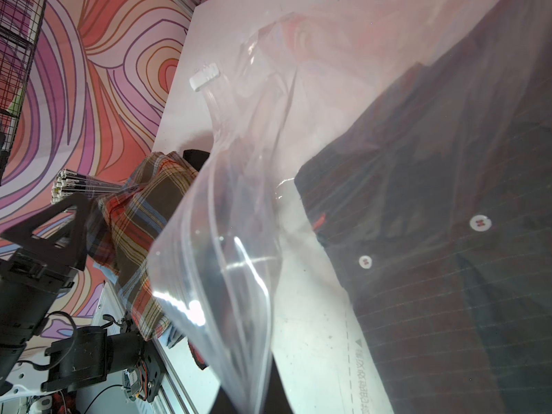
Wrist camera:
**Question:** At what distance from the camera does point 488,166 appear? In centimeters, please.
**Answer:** The estimated depth of point 488,166 from the camera is 18 centimeters.

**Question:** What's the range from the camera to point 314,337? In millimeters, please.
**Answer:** Point 314,337 appears at a camera distance of 260 millimeters.

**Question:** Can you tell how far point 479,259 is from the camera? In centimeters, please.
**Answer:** The camera sees point 479,259 at a depth of 17 centimeters.

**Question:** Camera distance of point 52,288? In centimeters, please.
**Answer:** The camera is separated from point 52,288 by 23 centimeters.

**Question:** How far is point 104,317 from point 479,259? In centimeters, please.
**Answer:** In the real scene, point 104,317 and point 479,259 are separated by 69 centimeters, point to point.

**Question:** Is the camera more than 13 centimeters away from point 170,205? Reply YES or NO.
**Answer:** YES

